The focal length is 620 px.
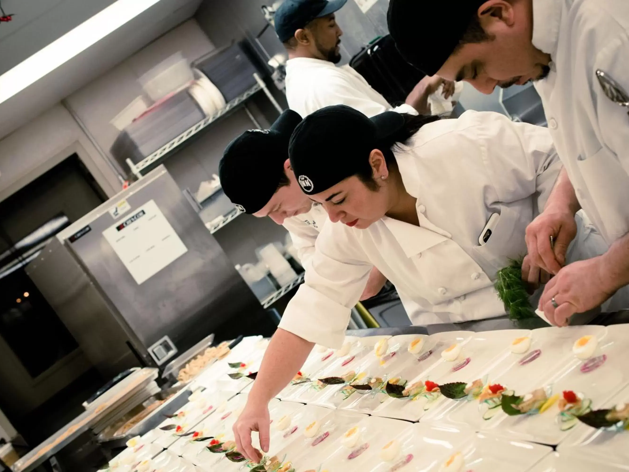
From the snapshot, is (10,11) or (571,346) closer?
(571,346)

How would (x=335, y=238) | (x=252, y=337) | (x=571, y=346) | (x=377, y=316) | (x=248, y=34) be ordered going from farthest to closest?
1. (x=248, y=34)
2. (x=377, y=316)
3. (x=252, y=337)
4. (x=335, y=238)
5. (x=571, y=346)

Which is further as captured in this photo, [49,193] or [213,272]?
[49,193]

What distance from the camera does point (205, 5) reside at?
5.23 metres

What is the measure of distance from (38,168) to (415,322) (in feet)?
13.2

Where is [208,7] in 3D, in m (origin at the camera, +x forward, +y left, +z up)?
(5.22, 0.89, 1.91)

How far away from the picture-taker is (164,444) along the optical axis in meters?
2.27

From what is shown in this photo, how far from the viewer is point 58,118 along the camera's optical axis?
5.07 metres

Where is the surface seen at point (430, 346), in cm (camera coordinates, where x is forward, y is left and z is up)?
(159, -29, -28)

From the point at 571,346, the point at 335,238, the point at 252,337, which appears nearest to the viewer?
the point at 571,346

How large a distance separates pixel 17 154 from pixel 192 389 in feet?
10.1

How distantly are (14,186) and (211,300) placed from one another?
2039mm

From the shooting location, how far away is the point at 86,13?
3462 mm

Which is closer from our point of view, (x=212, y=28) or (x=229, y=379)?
(x=229, y=379)

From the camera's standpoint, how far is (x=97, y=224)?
165 inches

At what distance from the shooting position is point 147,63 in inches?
206

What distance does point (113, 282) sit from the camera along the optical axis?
13.6 ft

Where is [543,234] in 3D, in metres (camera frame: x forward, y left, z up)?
(1.40, -0.51, 0.00)

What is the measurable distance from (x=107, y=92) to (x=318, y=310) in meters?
3.91

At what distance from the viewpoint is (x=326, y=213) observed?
2533 mm

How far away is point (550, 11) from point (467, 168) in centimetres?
73

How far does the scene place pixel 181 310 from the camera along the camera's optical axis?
4216 mm

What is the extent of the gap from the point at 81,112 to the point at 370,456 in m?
4.57
